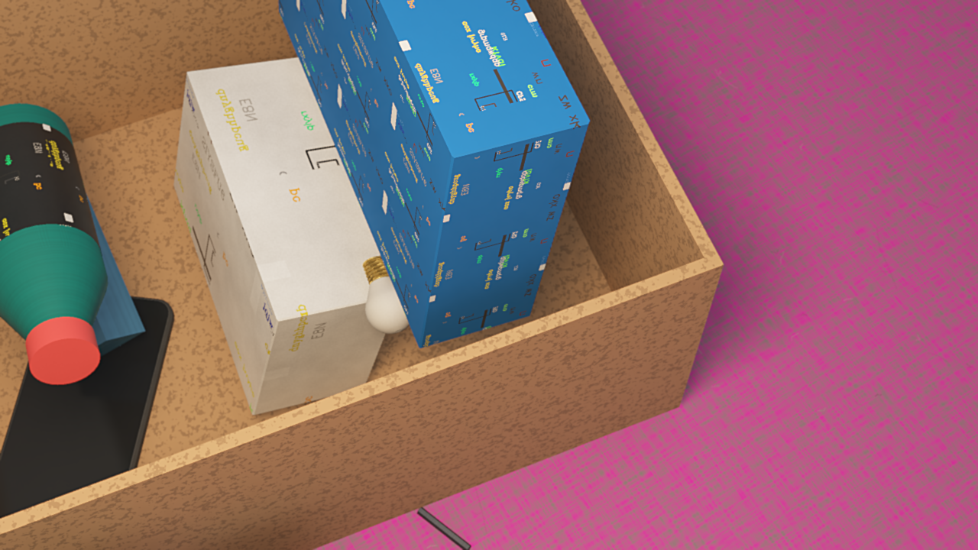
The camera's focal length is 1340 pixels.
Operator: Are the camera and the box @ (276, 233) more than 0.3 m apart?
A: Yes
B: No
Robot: A: Yes
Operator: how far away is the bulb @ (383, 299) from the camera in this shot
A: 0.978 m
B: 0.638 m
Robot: B: 0.638 m
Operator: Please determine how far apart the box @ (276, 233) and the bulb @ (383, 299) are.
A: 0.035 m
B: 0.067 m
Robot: B: 0.067 m
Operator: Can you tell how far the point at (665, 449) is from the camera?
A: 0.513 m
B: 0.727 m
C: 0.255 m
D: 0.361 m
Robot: B: 0.727 m
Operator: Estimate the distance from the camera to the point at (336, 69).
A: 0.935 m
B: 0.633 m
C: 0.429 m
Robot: B: 0.633 m
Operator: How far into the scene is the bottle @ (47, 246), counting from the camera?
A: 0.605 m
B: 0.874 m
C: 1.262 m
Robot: A: 0.605 m
